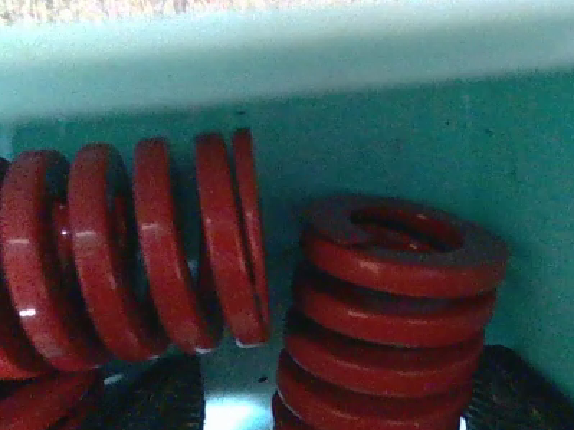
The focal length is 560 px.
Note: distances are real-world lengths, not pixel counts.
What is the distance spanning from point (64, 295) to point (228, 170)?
0.027 metres

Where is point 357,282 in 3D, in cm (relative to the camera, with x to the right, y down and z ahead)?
(1.0, 0.9, 7.7)

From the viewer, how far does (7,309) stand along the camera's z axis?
7.5 cm

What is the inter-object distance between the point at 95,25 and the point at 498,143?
0.068m

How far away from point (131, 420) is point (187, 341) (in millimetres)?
13

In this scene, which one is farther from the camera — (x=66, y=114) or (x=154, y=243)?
(x=66, y=114)

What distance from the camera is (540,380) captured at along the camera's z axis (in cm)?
7.3

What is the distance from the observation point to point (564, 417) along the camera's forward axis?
0.064m

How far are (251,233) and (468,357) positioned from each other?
0.036m

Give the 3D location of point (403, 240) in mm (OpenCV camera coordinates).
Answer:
(19, 4, 90)

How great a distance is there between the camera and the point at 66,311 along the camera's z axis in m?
0.074

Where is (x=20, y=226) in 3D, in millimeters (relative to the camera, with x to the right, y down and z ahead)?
(-33, 1, 72)

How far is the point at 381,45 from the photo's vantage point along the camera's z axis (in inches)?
3.65

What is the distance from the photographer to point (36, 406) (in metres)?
0.081

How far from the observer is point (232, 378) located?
0.347 ft

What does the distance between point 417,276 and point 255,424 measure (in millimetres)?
52

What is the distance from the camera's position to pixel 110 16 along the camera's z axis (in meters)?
0.082

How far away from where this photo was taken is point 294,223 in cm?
9.8

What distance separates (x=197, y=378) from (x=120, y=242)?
0.033 metres

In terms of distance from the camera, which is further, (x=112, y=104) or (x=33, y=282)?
(x=112, y=104)

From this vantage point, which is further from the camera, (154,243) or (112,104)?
(112,104)
